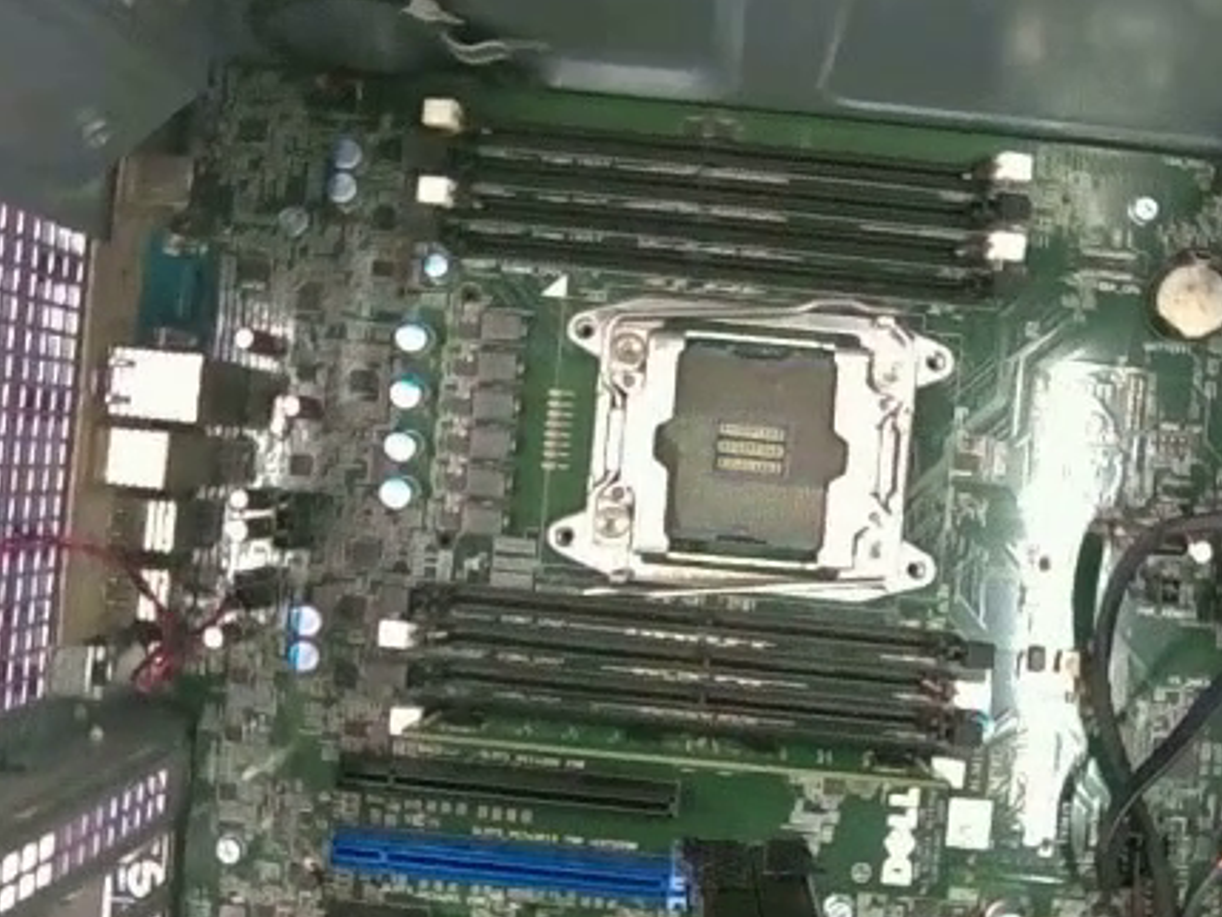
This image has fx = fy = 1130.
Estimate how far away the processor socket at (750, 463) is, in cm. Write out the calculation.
Physical size ~ 7.5 cm
Edges: (746, 590), (755, 309)
Apparent size = sqrt((755 - 746)**2 + (590 - 309)**2) = 281 px
Distance from the camera = focal length * physical size / apparent size = 1130 * 7.5 / 281 = 30.2 cm
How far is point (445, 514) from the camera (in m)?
0.303
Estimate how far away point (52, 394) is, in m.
0.259
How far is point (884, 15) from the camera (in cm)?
24.0
